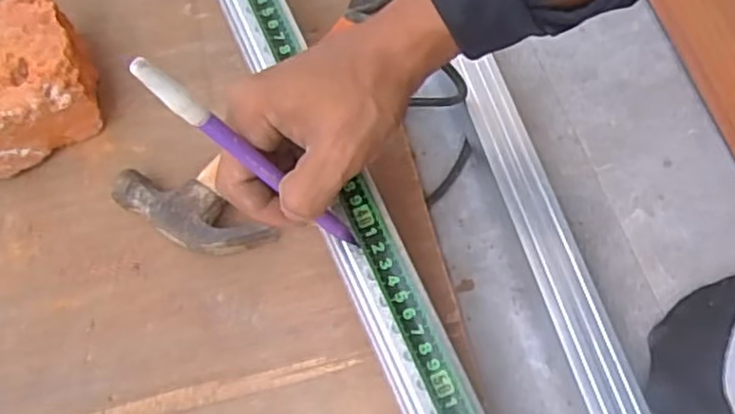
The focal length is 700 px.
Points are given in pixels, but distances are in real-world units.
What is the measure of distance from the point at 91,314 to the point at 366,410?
17.7cm

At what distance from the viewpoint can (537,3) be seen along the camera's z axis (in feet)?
1.09

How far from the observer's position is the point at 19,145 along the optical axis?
0.45 meters

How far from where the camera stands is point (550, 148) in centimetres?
50.1

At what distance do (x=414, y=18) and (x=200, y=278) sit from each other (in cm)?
21.2

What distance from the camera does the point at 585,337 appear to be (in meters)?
0.40

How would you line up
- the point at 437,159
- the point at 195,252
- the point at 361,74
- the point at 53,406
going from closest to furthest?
the point at 361,74 < the point at 53,406 < the point at 195,252 < the point at 437,159

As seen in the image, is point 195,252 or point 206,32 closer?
point 195,252

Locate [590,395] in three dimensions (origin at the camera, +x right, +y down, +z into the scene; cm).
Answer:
(12.1, 10.3, 38.3)

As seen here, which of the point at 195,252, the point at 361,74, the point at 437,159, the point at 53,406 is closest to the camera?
the point at 361,74

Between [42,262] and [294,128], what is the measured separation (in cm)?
21.9

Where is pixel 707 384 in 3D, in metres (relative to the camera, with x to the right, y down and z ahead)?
(0.194, 0.101, 0.401)

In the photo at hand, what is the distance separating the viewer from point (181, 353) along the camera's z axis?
41.6 cm

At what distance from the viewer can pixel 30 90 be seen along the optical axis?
439mm

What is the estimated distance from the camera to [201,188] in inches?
17.48

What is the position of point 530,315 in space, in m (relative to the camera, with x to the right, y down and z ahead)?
(0.103, 0.069, 0.444)

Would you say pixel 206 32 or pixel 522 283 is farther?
pixel 206 32

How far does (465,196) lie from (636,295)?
0.418 ft

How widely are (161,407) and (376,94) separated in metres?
0.22

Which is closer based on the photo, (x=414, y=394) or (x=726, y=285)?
(x=414, y=394)

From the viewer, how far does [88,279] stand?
0.44 metres

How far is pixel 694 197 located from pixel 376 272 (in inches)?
9.69

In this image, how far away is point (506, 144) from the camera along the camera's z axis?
18.12 inches
